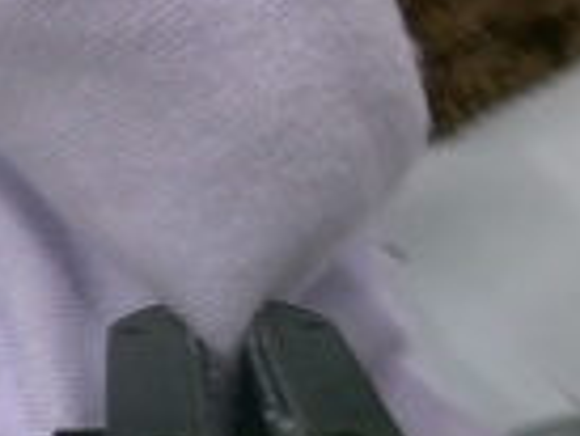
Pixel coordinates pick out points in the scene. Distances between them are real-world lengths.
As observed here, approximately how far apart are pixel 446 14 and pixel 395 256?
37mm

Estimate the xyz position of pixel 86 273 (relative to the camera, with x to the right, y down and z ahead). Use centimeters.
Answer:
(-2.4, 0.6, 10.7)

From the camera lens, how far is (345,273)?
0.138 m

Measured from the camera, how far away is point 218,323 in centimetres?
10.0

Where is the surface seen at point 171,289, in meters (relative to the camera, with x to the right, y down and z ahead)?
(-0.013, 0.008, 0.100)

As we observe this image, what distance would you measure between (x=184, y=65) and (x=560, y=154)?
0.277ft

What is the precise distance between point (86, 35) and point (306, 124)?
0.083ft

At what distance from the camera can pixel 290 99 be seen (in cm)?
10.1

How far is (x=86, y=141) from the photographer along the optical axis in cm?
10.1

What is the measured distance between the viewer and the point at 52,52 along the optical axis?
0.324 feet

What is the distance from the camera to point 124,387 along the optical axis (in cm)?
8.2

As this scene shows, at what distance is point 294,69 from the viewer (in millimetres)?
101

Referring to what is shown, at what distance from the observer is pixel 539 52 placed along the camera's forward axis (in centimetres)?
16.4

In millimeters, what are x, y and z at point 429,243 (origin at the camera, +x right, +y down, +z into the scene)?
(21, 4, 153)

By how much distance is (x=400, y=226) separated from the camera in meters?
0.155
